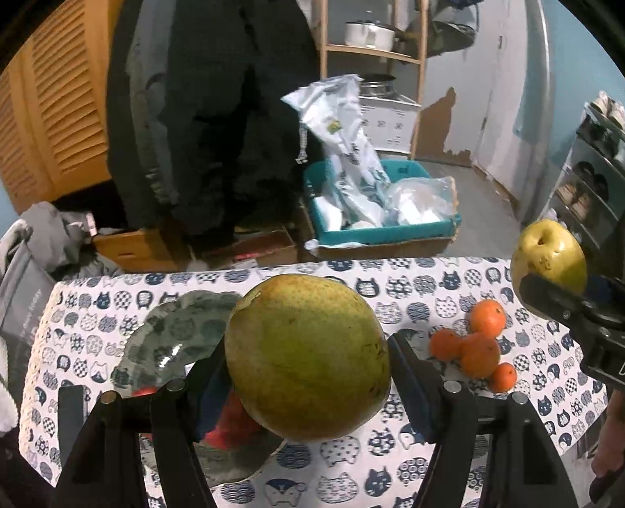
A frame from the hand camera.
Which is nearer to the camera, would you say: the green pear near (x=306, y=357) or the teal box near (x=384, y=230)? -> The green pear
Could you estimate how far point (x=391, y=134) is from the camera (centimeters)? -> Around 66.1 centimeters
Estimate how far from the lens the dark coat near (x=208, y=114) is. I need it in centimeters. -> Around 37.6 centimeters
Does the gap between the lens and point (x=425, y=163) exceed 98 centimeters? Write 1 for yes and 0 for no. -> 1
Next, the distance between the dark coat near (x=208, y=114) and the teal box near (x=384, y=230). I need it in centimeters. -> Around 40.6 centimeters
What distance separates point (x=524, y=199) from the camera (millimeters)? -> Around 1101 millimeters
